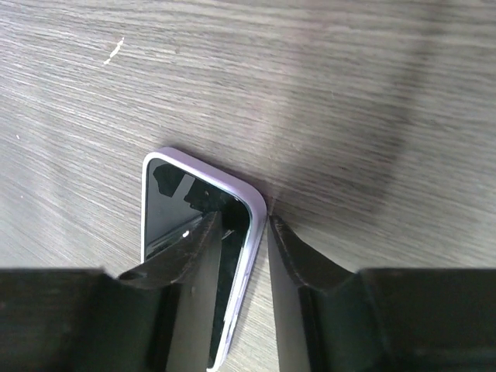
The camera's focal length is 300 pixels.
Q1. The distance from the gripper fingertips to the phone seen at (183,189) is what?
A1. I estimate 3.6 cm.

